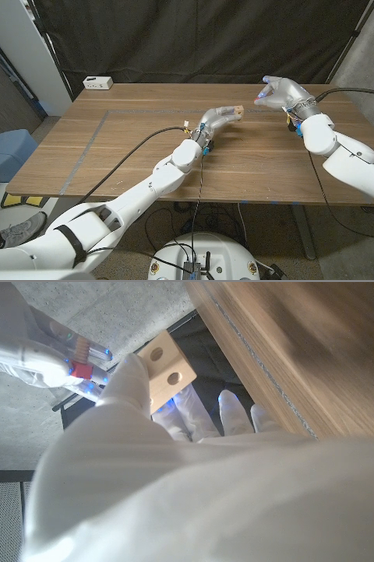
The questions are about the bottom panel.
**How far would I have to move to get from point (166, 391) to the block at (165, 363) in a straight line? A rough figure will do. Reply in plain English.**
~2 cm

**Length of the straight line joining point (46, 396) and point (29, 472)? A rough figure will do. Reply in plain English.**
About 79 cm.

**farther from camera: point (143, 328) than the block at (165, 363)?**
yep

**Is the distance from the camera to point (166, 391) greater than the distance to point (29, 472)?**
nope

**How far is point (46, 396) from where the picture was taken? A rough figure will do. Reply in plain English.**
About 95 cm from the camera.

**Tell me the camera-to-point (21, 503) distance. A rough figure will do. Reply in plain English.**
Roughly 131 cm.

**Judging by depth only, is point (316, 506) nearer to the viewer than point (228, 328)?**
yep

